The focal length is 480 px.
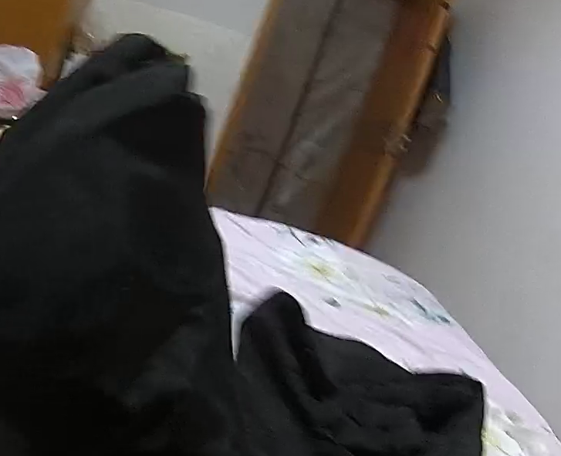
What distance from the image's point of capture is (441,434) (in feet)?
1.49

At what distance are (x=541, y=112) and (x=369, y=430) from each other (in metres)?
1.82

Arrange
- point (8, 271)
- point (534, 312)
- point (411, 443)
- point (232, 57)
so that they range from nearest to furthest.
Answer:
point (8, 271) < point (411, 443) < point (534, 312) < point (232, 57)

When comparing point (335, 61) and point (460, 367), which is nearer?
point (460, 367)

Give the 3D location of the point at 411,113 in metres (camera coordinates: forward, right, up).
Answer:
(2.127, 0.623, 0.543)

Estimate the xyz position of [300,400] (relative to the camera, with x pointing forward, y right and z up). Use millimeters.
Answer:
(413, 22, -154)

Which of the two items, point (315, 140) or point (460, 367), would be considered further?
point (315, 140)

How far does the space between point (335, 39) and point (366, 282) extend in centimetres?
232.1

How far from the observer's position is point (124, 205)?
2.92 inches

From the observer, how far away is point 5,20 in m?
1.74

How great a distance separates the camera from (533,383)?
143.8 centimetres

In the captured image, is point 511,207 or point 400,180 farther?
point 400,180

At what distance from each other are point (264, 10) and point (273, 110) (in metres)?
0.66

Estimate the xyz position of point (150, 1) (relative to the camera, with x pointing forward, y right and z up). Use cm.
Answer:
(238.3, -63.8, 130.1)

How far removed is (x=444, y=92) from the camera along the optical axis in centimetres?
222.8

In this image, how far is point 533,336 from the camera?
4.971 ft

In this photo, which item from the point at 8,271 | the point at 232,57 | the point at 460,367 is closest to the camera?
the point at 8,271

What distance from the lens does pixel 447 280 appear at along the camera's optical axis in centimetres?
207.8

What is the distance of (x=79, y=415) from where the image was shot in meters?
0.07

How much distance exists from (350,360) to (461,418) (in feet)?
0.51

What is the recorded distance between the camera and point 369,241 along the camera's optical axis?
2.84m

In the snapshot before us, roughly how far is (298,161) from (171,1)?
1.30 meters
